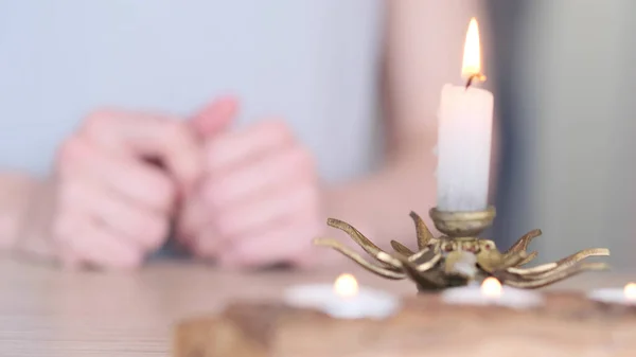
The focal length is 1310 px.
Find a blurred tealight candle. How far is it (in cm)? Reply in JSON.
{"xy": [343, 299], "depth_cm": 46.2}
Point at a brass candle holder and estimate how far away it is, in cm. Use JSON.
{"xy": [460, 255], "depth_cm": 49.3}
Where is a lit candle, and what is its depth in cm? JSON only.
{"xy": [464, 135], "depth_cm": 50.2}
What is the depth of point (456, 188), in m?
0.50
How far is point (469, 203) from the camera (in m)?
0.50
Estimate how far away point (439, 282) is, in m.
0.49
